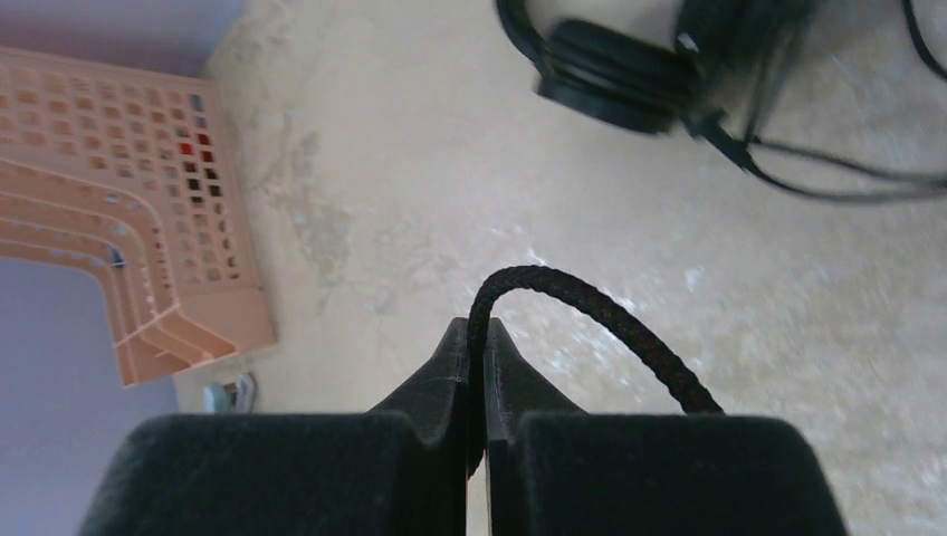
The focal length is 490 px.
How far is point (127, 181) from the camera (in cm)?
48.1
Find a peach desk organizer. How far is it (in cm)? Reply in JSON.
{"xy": [120, 181], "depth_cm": 47.7}
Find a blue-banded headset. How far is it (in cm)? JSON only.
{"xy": [629, 83], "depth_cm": 18.9}
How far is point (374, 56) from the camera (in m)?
0.377
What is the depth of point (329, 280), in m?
0.458
